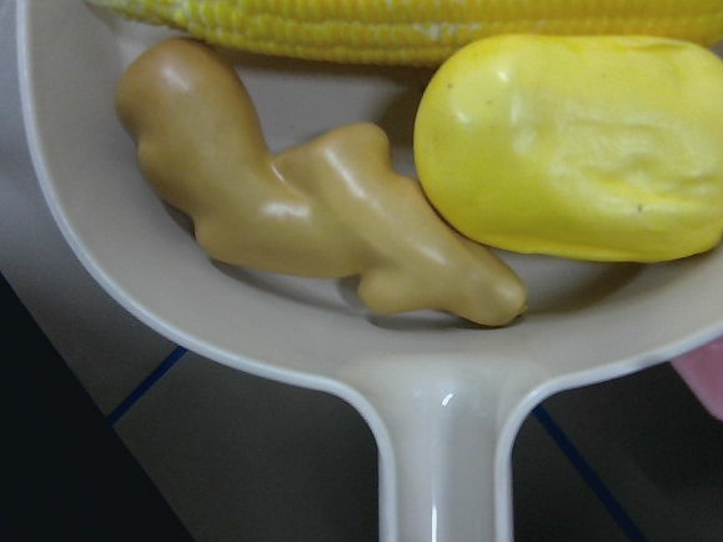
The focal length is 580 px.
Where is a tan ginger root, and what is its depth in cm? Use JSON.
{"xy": [322, 207], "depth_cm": 15.8}
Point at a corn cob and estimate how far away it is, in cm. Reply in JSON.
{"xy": [347, 30], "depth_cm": 15.1}
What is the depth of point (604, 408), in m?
0.418
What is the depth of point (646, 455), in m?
0.413
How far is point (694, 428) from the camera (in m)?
0.397
